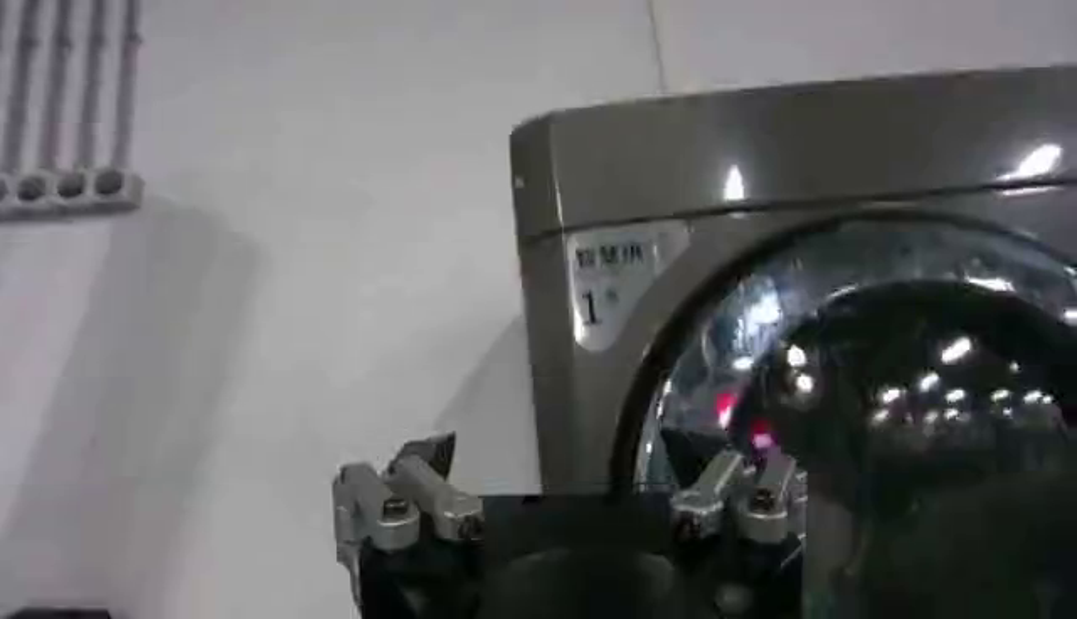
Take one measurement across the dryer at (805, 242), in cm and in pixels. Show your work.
Physical span ≈ 37.8 cm
Opposite edges: (790, 85), (825, 443)
Apparent span = √((825 − 790)² + (443 − 85)²) = 360 px
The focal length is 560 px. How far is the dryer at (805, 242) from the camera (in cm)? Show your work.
Distance from the camera = focal length × physical span ÷ apparent span = 560 × 37.8 ÷ 360 = 58.8 cm
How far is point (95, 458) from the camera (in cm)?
142.9
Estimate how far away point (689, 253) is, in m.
0.560
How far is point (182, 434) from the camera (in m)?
1.433
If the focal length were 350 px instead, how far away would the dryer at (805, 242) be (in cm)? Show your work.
Distance from the camera = focal length × physical span ÷ apparent span = 350 × 37.8 ÷ 360 = 36.7 cm
